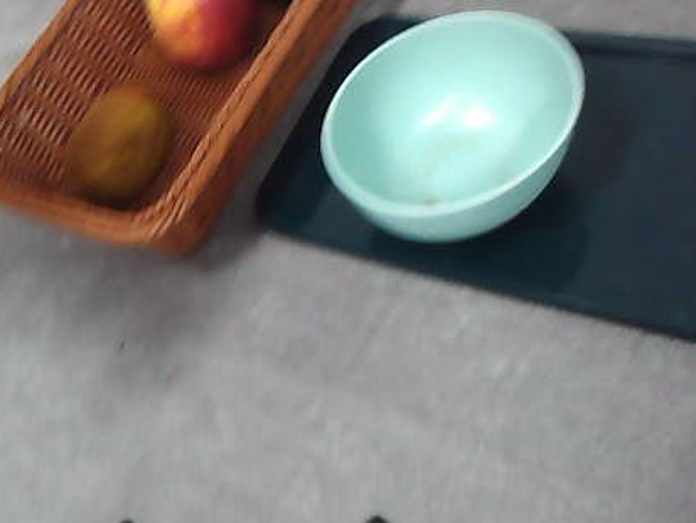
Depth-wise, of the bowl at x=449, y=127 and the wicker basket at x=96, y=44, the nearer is the bowl.
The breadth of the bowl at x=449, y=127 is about 4.8 inches.
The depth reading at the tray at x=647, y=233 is 14.1 inches.
